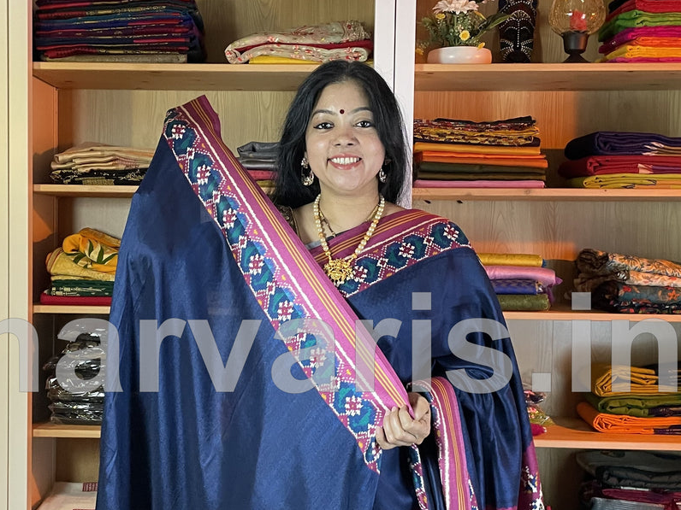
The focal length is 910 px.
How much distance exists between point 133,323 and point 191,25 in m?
1.28

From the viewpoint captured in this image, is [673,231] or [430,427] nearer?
[430,427]

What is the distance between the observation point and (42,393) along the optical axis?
2650mm

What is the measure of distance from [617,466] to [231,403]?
5.29ft

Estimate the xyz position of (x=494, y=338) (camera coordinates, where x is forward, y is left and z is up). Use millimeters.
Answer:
(1616, -269, -147)

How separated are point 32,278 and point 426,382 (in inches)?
55.3

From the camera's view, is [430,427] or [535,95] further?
[535,95]

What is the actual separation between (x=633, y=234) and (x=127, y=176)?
5.19ft

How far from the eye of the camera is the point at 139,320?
5.05 ft

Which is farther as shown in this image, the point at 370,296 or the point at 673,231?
the point at 673,231

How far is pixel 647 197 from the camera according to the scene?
261 cm

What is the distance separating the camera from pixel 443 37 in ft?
8.52

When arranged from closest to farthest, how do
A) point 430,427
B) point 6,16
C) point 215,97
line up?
point 430,427
point 6,16
point 215,97

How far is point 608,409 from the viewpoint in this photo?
269 cm

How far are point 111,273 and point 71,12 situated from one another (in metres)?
0.74

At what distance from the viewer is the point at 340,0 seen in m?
2.91

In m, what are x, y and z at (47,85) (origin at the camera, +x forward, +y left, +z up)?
(2.72, 0.88, 0.51)

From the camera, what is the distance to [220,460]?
4.95 ft

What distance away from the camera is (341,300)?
1.51 metres

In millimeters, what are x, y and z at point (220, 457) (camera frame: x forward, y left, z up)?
(1508, 201, -338)

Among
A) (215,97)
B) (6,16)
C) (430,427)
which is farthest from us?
(215,97)

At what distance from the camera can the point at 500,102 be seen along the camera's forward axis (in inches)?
115

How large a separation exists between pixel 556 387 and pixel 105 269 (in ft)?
4.78
